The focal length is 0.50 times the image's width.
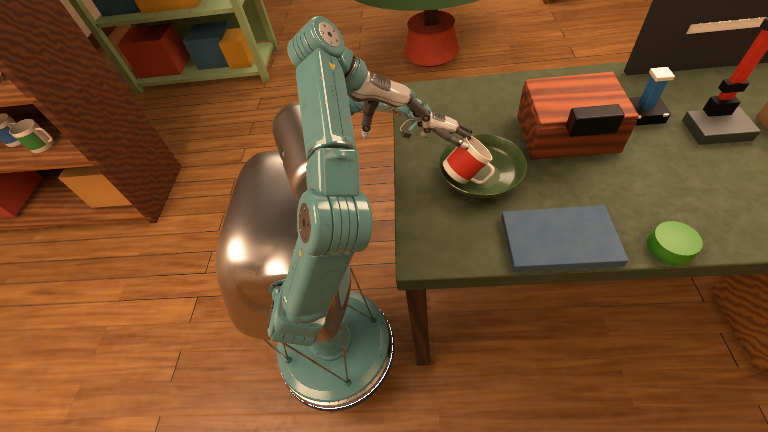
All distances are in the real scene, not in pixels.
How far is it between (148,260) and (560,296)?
7.193 feet

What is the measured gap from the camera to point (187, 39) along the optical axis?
3.09 metres

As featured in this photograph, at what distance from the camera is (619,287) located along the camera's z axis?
1828 millimetres

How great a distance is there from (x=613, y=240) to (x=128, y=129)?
241.2 centimetres

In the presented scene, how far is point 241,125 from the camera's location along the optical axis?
2887 millimetres

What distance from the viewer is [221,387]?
5.757 ft

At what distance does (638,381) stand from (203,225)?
230.9 cm

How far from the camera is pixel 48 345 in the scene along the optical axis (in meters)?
1.98

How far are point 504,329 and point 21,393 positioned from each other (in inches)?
88.88

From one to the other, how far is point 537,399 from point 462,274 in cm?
89.0

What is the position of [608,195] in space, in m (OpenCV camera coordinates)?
(0.655, -0.060, 1.150)

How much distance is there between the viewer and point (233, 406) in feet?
5.58

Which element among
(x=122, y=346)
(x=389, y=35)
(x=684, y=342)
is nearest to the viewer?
(x=684, y=342)

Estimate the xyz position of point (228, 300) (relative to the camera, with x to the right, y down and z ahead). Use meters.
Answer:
(-0.336, 0.183, 0.852)

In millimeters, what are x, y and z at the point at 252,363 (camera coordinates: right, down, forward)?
(-602, 675, 1805)

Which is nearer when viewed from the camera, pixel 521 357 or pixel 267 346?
pixel 521 357

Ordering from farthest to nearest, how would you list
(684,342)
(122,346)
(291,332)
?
(122,346), (684,342), (291,332)

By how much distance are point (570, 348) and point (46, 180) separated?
10.920ft

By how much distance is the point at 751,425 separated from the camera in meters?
1.45

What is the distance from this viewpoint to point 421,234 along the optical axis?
44.91 inches

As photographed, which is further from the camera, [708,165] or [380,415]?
[380,415]

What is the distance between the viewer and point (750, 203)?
108.1cm

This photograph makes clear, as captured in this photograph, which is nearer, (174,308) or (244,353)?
(244,353)
